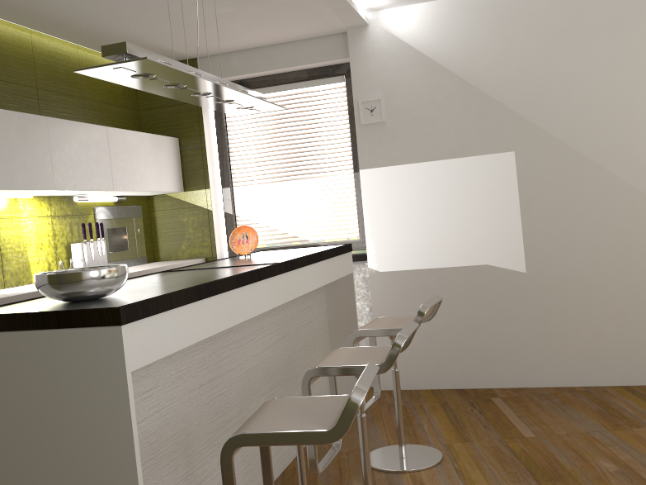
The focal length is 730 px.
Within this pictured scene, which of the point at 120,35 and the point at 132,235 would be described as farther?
the point at 132,235

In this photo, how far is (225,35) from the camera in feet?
17.1

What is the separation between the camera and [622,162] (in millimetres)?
4927

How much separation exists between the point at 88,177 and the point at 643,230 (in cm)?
363

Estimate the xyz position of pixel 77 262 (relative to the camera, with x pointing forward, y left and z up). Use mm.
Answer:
(4771, 1617, -130)

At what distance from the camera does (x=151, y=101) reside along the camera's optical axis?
5.92 m

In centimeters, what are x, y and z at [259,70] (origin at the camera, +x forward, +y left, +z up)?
(567, 49, 132)

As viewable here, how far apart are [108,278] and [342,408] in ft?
2.87

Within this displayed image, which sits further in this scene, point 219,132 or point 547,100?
point 219,132

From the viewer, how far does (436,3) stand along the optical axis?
5178 mm

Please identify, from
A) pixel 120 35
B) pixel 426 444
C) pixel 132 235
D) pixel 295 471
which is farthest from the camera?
pixel 132 235

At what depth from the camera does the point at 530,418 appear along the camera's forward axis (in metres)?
4.45

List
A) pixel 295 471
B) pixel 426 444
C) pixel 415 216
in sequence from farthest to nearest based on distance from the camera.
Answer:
1. pixel 415 216
2. pixel 426 444
3. pixel 295 471

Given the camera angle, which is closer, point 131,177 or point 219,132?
point 131,177

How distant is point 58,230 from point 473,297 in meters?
2.89

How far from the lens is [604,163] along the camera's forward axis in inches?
195

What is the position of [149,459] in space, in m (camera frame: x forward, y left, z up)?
(2.57, 0.62, -0.77)

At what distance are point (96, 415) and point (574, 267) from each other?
378cm

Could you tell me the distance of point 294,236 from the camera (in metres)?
5.87

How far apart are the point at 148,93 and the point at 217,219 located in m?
1.16

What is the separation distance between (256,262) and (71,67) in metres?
2.33

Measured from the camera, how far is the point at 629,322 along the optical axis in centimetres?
497

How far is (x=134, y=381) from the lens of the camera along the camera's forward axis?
2.52m
